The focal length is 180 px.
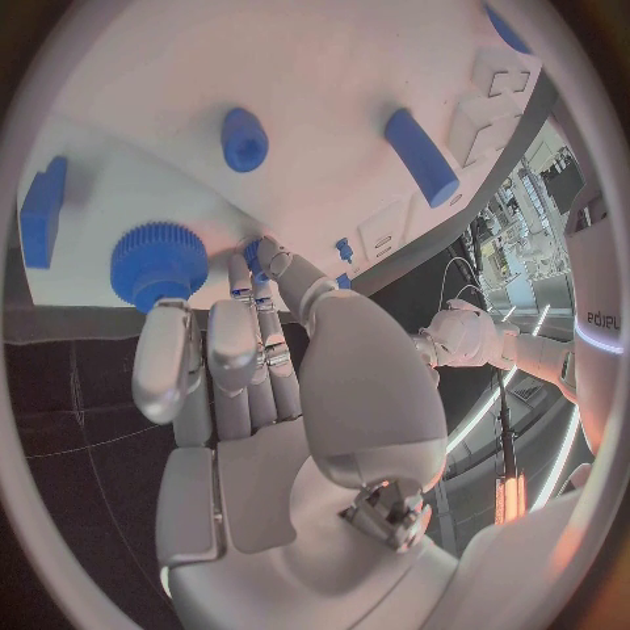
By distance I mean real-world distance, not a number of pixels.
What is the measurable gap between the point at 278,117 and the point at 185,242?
0.07 m

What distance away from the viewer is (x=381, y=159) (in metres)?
0.08

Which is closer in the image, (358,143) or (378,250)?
(358,143)

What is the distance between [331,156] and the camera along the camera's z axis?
71 mm

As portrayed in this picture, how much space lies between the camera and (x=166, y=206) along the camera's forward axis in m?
0.06

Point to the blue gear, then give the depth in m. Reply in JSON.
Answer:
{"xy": [158, 263], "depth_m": 0.068}

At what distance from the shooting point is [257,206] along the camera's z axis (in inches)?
3.13

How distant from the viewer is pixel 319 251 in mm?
175

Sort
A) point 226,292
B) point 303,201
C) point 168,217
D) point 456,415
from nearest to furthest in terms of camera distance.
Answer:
point 168,217 < point 303,201 < point 226,292 < point 456,415

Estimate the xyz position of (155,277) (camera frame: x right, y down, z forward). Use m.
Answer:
(-0.077, -0.015, 0.068)

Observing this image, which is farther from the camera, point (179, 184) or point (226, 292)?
point (226, 292)

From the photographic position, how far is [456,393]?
937 mm

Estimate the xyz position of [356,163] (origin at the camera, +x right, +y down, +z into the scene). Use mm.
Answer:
(25, -65, 80)

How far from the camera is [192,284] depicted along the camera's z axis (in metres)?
0.10

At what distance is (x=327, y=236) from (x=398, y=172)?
0.08m

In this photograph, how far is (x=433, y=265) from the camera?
66.1 centimetres

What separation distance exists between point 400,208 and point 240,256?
16.1 centimetres

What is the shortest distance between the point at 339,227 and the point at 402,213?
0.08 m
